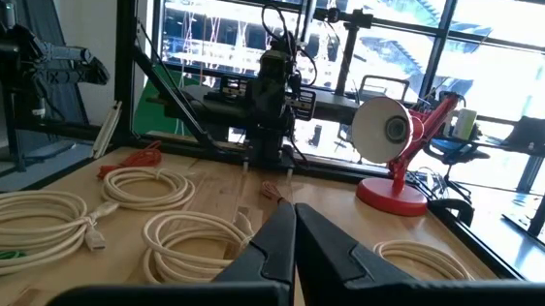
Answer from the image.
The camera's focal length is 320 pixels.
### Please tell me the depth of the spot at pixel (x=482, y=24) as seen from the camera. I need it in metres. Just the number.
3.38

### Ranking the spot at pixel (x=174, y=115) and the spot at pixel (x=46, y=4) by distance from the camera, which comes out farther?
spot at pixel (x=46, y=4)

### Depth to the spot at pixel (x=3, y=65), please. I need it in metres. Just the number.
0.75

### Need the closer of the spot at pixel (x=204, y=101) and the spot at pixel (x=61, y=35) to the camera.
spot at pixel (x=204, y=101)

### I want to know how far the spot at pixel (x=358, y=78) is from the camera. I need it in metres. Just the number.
3.55

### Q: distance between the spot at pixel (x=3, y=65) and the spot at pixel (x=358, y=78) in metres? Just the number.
3.29

